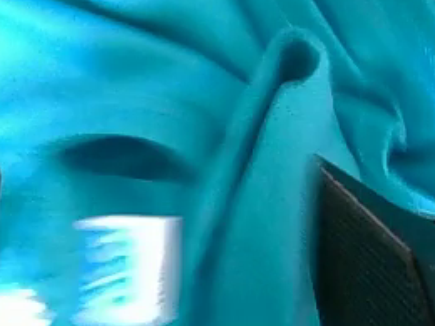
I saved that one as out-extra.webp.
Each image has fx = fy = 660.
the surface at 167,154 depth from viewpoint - 17.8 cm
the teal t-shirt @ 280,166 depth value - 16.6 cm
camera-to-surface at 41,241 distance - 17.8 cm
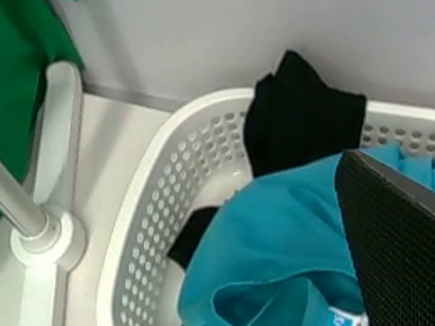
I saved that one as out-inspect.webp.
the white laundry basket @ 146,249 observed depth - 49.3 cm
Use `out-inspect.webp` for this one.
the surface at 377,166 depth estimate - 13.9 cm
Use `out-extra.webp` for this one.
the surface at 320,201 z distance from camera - 13.7 cm
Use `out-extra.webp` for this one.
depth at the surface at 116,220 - 17.3 cm
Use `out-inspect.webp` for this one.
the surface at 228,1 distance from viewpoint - 49.1 cm
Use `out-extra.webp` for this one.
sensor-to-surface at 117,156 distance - 18.1 cm
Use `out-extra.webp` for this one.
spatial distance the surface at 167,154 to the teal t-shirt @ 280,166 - 3.1 cm
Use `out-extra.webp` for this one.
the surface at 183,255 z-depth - 17.1 cm
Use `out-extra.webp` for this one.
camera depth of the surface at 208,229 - 17.0 cm
